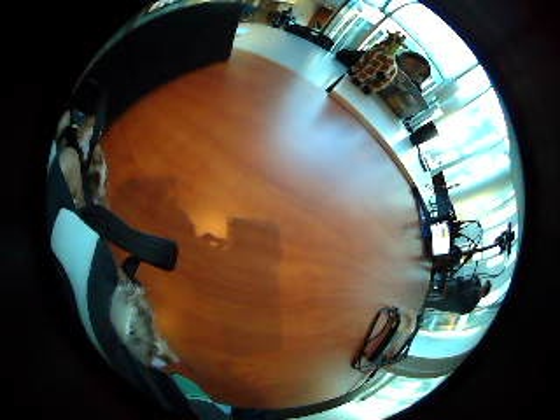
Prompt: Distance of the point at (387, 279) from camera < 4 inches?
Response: no

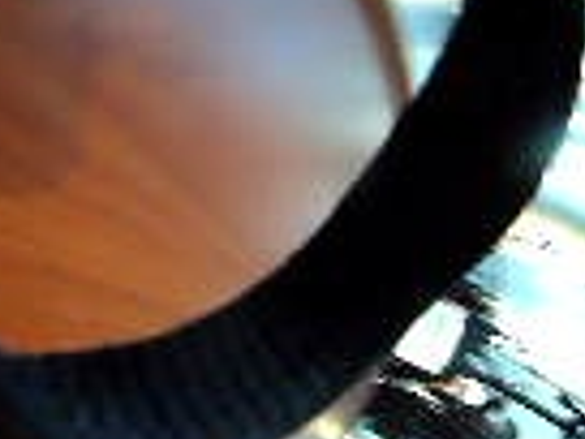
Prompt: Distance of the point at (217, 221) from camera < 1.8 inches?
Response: no

